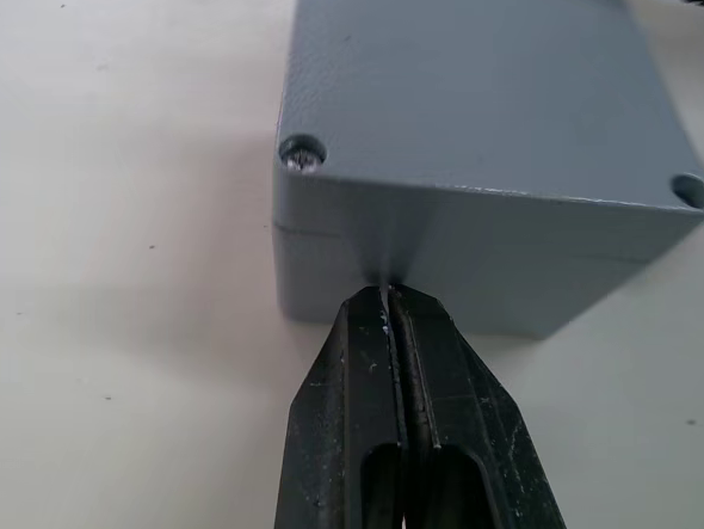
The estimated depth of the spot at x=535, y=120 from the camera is 81 millimeters.
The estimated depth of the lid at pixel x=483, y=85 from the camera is 85 millimeters.
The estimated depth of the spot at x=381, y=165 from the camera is 72 millimeters.
